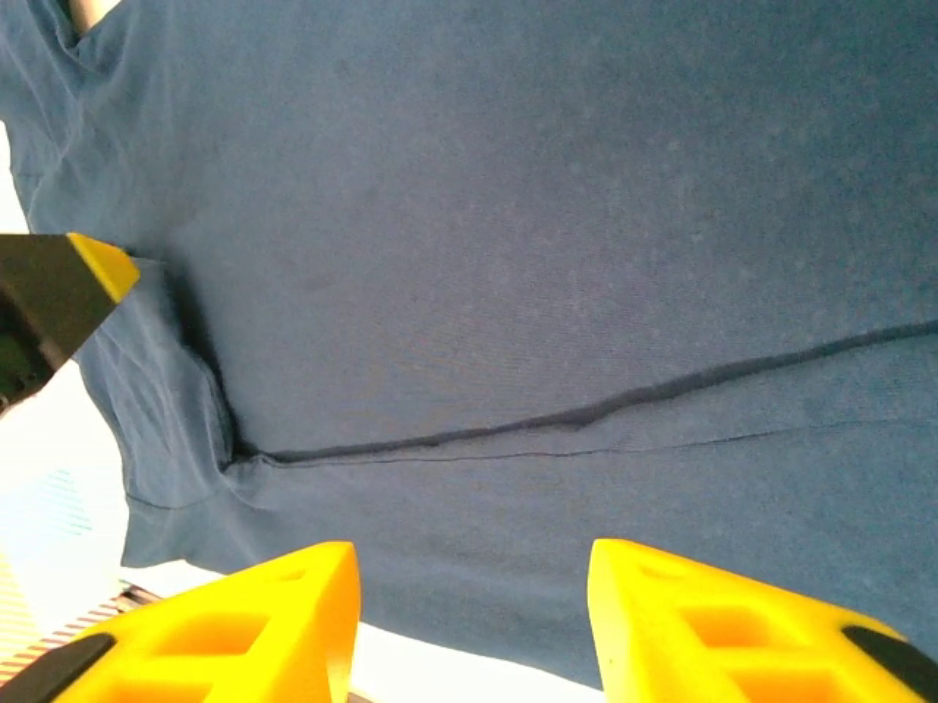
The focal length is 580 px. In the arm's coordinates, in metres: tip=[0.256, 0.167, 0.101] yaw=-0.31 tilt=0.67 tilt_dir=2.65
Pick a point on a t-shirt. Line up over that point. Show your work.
T-shirt: pixel (516, 281)
Spot straight below the gripper: (673, 388)
Error right in the image: about -0.053 m
Error up in the image: about 0.024 m
Image right, in the arm's axes = (cos(yaw), sin(yaw)) = (cos(-0.31), sin(-0.31)) = (0.952, -0.305)
Image up, in the arm's axes = (-sin(yaw), cos(yaw)) = (0.305, 0.952)
Move = error right * image right + error up * image up = -0.053 * (0.952, -0.305) + 0.024 * (0.305, 0.952) = (-0.043, 0.039) m
New position = tip + move = (0.256, 0.167) + (-0.043, 0.039) = (0.213, 0.206) m
Distance to move = sqrt((-0.043)^2 + 0.039^2) = 0.058 m
Already lined up (within 0.02 m)? 0.058 >= 0.02, so no
